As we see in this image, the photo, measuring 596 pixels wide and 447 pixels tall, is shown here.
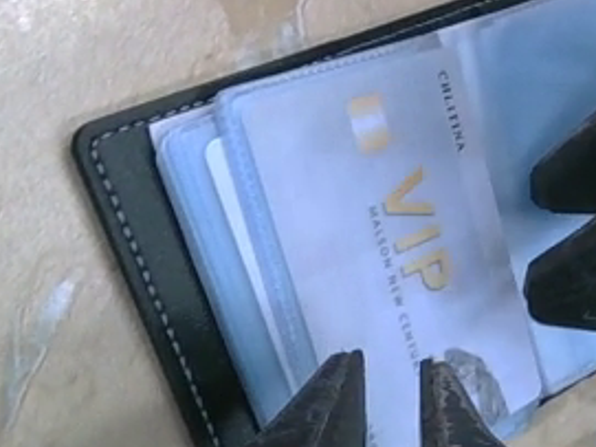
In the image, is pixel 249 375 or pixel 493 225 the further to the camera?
pixel 493 225

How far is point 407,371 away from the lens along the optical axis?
0.18m

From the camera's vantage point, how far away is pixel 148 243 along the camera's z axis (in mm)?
163

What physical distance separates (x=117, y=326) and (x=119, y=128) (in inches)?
1.42

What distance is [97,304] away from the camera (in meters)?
0.16

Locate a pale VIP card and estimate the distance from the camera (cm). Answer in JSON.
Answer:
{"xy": [381, 197], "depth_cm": 18.0}

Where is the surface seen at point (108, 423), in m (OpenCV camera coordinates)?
(-0.034, 0.037, 0.163)

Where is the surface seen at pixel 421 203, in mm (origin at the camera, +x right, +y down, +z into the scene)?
(27, -4, 186)

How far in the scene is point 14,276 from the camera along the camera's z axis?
15.6 cm

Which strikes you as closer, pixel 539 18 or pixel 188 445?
pixel 188 445

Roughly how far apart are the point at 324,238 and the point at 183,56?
45mm

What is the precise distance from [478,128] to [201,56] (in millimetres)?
65

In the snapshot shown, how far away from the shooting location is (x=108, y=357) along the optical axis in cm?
16.4

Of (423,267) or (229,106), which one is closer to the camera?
(229,106)

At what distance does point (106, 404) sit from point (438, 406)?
0.237ft

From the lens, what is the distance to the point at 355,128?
177 millimetres

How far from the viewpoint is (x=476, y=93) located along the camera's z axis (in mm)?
195

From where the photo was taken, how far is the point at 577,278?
6.31 inches
